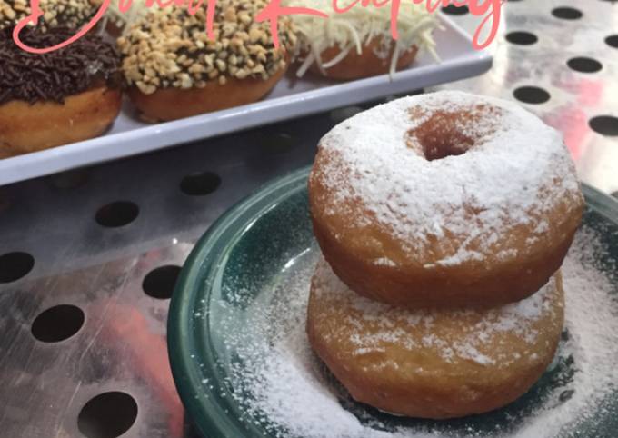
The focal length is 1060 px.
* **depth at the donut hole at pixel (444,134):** 32.3 cm
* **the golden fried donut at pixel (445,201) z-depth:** 29.4 cm
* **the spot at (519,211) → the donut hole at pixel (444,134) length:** 4.2 cm
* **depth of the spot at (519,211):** 29.2 cm
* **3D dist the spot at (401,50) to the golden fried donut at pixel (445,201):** 20.0 cm
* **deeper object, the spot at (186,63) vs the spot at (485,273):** The spot at (186,63)
